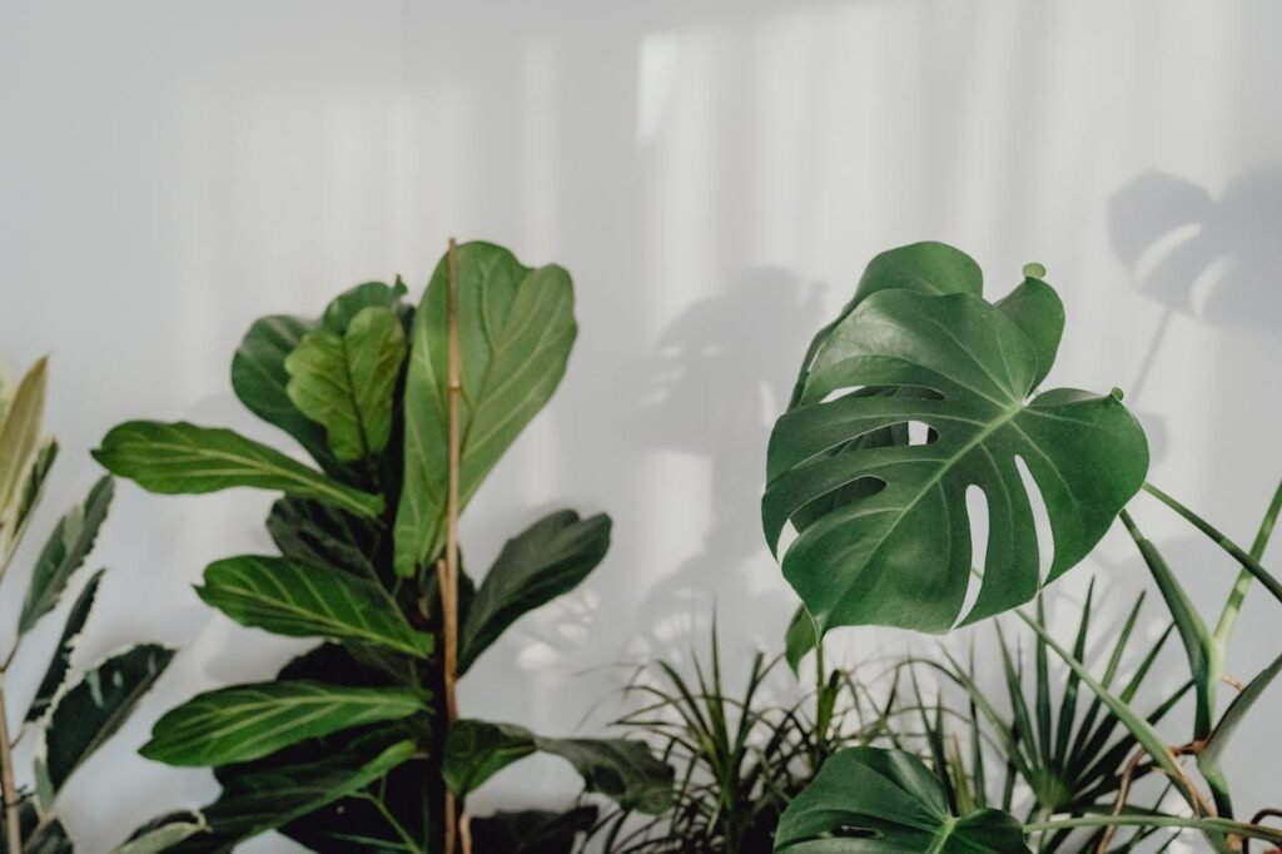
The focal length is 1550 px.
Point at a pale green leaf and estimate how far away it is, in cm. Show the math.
Position in the image: (490, 376)
Edges: (401, 574), (521, 266)
Span in pixels = √((521 - 401)² + (574 - 266)²) = 331 px
Real span ≈ 32.0 cm
Distance = focal length × real span / span in pixels = 1550 × 32.0 / 331 = 149.8 cm
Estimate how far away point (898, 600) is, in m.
1.085
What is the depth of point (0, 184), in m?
1.751
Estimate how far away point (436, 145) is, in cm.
186.6
